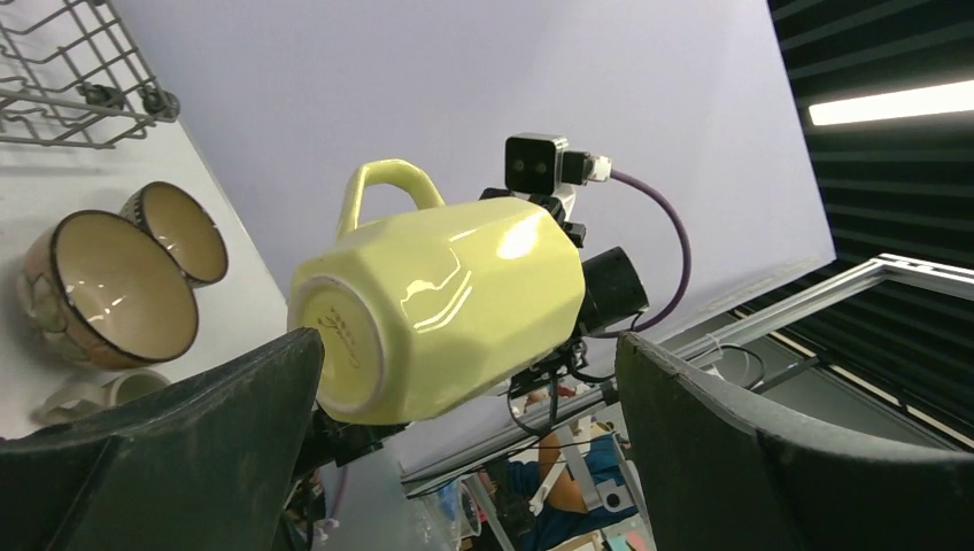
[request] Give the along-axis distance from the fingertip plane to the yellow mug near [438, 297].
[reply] 12 millimetres
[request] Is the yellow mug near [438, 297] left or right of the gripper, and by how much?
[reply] 9 millimetres to the left
